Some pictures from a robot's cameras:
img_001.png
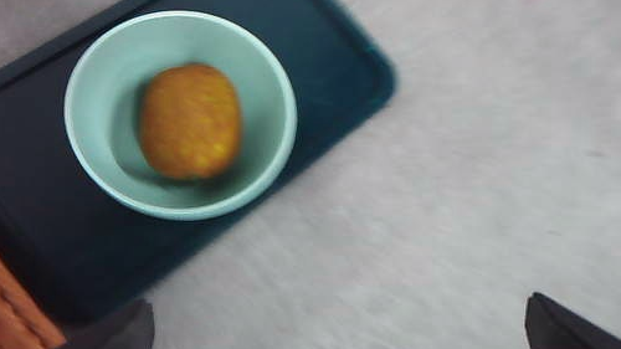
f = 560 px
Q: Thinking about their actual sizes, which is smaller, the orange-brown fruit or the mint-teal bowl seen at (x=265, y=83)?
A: orange-brown fruit
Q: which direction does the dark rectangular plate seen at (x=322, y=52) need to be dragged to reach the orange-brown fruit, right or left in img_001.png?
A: left
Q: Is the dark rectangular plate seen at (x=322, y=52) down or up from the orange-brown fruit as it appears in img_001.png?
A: up
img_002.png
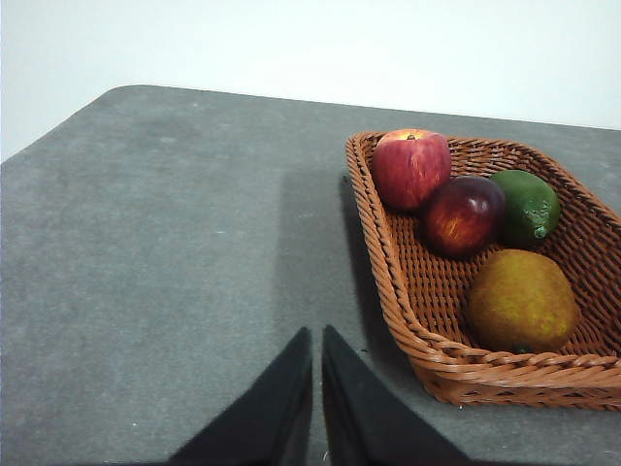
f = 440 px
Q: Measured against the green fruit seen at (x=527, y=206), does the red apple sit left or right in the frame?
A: left
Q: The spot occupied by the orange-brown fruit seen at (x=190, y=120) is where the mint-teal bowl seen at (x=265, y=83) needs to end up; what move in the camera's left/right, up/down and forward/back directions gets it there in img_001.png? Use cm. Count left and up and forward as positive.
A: (+4.0, -2.5, -1.9)
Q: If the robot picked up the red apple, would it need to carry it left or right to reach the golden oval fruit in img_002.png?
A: right
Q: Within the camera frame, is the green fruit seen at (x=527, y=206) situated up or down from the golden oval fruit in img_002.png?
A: up
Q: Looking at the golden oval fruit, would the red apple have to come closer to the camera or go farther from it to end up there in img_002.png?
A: closer
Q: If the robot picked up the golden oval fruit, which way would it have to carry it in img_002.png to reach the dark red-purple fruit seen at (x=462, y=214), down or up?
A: up
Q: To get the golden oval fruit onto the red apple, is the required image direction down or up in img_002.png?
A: up
